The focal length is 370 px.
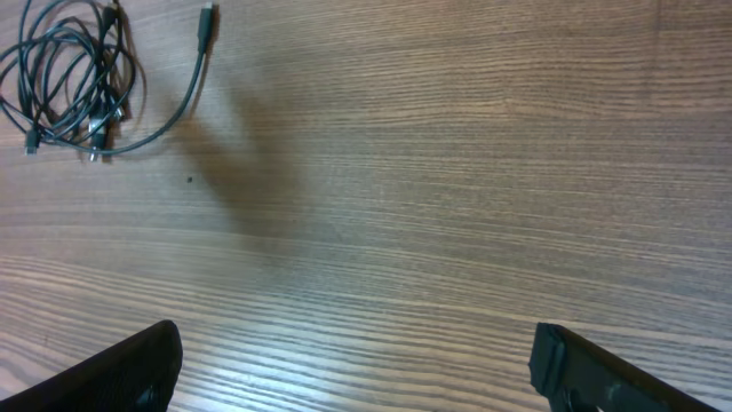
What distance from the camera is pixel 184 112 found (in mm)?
317

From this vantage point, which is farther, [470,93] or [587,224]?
[470,93]

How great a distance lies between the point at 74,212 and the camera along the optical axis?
1.196 ft

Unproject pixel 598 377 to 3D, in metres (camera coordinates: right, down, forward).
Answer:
(0.047, 0.034, 0.073)

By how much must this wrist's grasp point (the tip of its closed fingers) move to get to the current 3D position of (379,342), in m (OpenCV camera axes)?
(0.012, 0.061, 0.163)

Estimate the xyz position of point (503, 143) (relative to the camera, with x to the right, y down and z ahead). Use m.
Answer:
(0.088, -0.038, 0.231)

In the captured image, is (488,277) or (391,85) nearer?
(488,277)

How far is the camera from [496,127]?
0.232 meters

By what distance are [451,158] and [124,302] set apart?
0.320 m

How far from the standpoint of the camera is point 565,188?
8.62 inches

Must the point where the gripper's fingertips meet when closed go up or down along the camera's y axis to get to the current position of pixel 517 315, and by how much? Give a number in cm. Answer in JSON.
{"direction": "down", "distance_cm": 3.3}

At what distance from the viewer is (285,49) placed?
0.283 metres

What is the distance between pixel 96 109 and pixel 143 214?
11.2cm

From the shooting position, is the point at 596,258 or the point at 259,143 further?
the point at 259,143

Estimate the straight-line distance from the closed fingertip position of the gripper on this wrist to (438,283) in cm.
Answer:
15.8

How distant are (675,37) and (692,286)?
0.136 m

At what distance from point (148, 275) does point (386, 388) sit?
0.758 feet

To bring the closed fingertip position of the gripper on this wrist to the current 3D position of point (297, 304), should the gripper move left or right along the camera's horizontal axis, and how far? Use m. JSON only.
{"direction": "left", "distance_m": 0.048}

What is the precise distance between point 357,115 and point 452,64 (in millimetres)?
72

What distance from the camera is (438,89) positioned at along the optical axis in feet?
0.801

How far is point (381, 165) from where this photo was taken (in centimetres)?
25.7

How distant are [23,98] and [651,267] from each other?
0.562 meters

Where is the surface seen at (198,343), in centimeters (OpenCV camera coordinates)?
(-13.9, 11.7, 31.2)

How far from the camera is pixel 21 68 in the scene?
0.382 m

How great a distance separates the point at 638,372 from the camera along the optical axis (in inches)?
2.67
